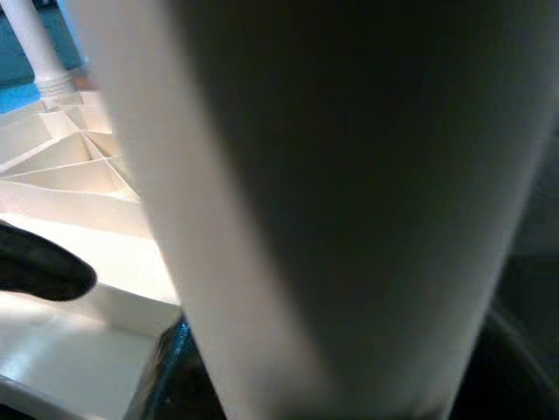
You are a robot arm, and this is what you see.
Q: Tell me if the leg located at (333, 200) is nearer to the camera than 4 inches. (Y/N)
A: Y
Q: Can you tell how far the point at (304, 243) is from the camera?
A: about 1.9 inches
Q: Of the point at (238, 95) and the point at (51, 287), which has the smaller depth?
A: the point at (238, 95)
